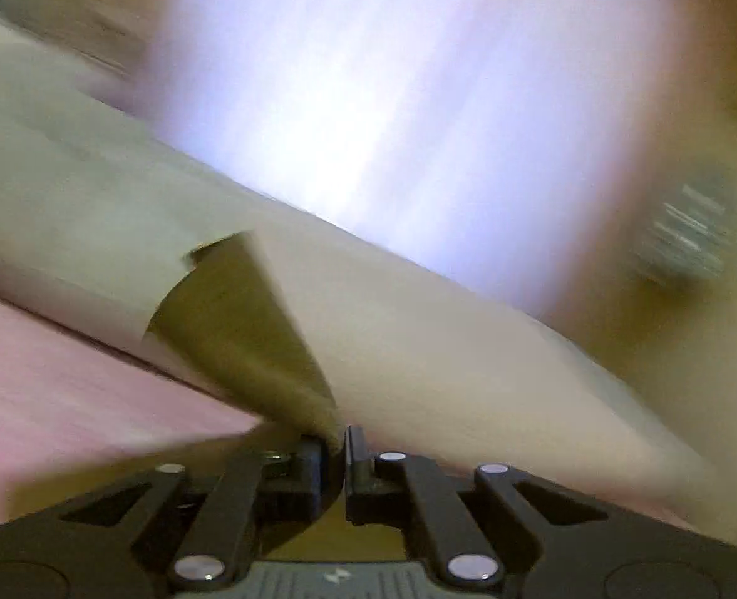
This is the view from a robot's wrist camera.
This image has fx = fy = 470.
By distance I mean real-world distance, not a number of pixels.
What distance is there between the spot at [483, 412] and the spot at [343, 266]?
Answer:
33.0 cm
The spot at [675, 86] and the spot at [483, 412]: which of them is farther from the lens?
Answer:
The spot at [675, 86]
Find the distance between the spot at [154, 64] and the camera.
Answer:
133.6 cm
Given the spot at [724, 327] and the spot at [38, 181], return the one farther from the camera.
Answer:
The spot at [724, 327]
